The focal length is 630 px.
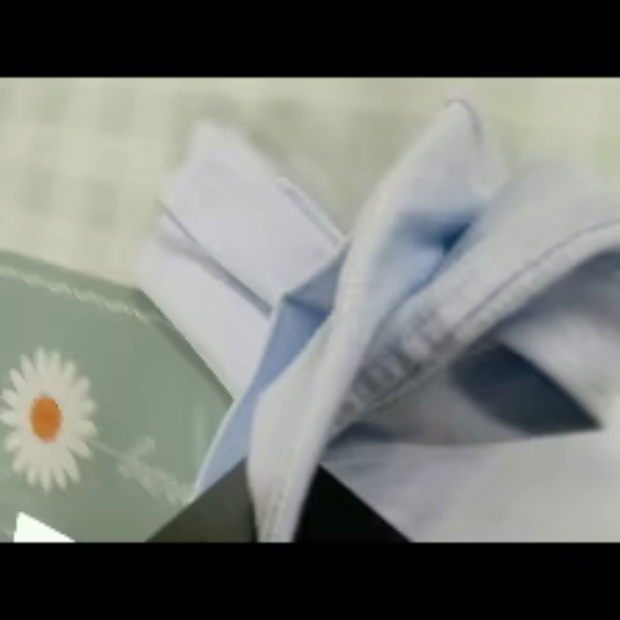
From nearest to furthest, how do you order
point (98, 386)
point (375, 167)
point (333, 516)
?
point (333, 516), point (375, 167), point (98, 386)

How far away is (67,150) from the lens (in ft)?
1.896

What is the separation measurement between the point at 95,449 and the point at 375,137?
34.4 centimetres

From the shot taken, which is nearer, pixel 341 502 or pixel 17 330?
pixel 341 502

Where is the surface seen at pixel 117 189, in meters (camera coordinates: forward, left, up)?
(0.547, 0.131, 0.135)

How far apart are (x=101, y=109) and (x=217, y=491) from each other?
487 mm

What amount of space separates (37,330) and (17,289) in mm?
49

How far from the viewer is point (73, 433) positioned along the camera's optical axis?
56.7cm

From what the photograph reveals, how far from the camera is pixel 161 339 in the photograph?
1.709 ft

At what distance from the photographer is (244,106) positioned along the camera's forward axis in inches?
19.00

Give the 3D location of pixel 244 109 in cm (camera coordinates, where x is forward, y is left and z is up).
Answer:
(48.3, 1.9, 18.0)

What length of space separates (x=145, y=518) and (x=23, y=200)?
12.70 inches

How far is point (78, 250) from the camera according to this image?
57.0 cm

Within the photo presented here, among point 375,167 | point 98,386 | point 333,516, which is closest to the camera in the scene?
point 333,516

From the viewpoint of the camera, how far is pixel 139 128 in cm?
53.5

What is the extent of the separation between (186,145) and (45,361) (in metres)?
0.238

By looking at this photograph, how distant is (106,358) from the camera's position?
0.551 metres

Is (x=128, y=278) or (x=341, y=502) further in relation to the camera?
(x=128, y=278)

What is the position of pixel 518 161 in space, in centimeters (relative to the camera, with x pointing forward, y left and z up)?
(38.4, -15.0, 11.1)

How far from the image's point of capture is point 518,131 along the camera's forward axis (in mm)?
387

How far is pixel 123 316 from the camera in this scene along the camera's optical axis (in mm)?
542

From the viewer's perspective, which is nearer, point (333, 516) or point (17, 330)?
point (333, 516)
